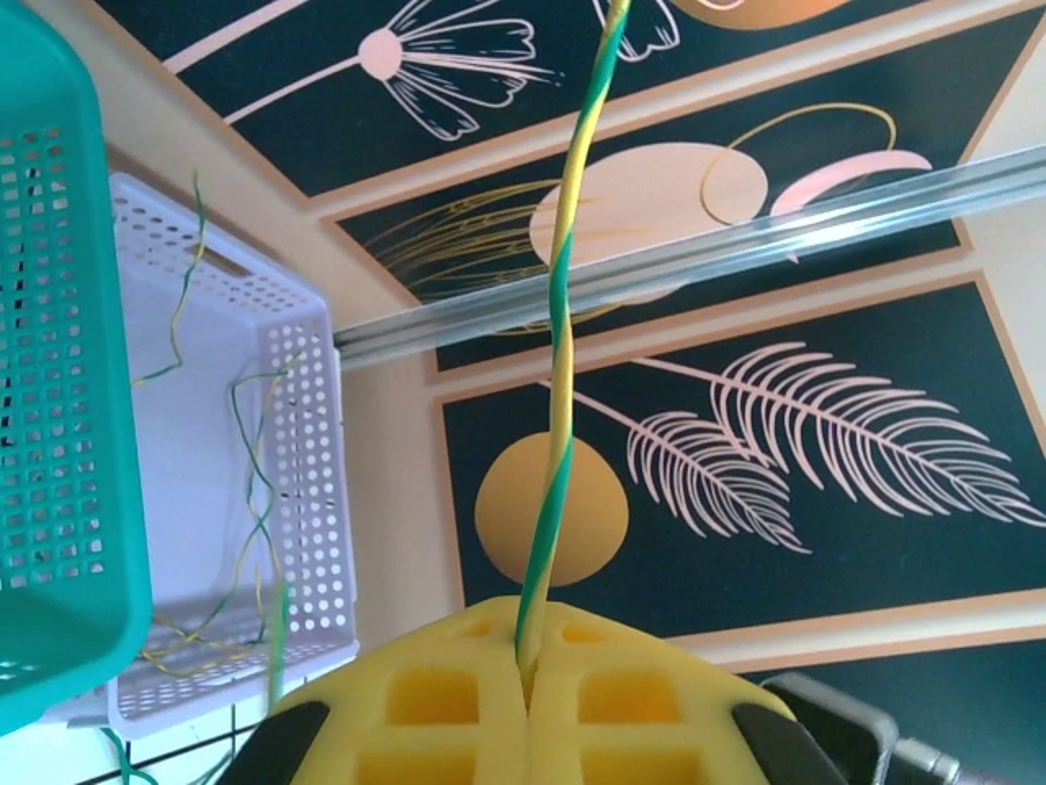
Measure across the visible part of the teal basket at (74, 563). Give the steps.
True size ≈ 33.9 cm
Opposite edges: (75, 56), (75, 694)
Size in the image = 694 - 56 = 638 px
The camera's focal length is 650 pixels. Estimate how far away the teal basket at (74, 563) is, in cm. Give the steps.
Distance from the camera = focal length * true size / size in the image = 650 * 33.9 / 638 = 34.5 cm
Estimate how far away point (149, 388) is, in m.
0.498
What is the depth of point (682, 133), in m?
0.569
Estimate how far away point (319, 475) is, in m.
0.597
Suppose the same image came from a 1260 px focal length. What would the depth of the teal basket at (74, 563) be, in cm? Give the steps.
Distance from the camera = focal length * true size / size in the image = 1260 * 33.9 / 638 = 66.9 cm
